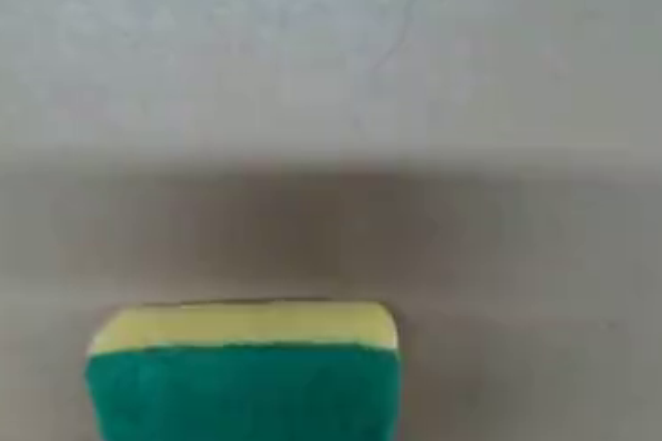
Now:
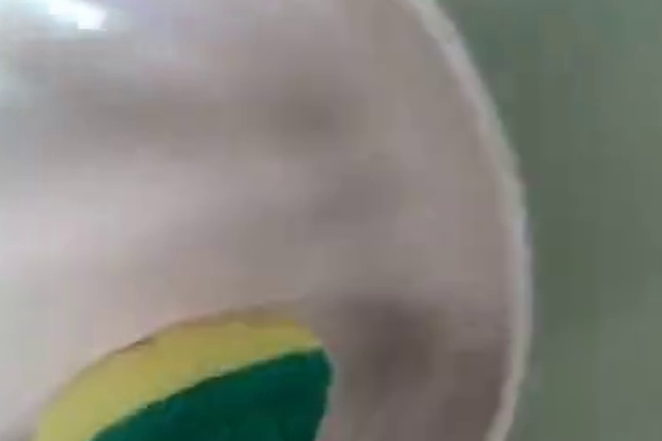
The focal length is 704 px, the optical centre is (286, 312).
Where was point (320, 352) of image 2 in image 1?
moved
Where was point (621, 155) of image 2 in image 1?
out of view
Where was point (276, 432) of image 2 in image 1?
moved
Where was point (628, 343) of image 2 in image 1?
out of view
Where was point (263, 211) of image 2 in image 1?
out of view
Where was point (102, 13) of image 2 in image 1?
out of view
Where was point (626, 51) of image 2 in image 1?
out of view
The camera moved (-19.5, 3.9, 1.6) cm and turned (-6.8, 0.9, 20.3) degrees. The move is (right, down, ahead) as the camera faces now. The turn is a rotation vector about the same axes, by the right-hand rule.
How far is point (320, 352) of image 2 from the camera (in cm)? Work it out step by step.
Match in image 1: it moved, so can't triangulate
Depth by eye ≈ 14.6 cm
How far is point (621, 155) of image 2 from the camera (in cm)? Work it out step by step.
Match in image 1: out of view, so can't triangulate
Depth by eye ≈ 15.4 cm
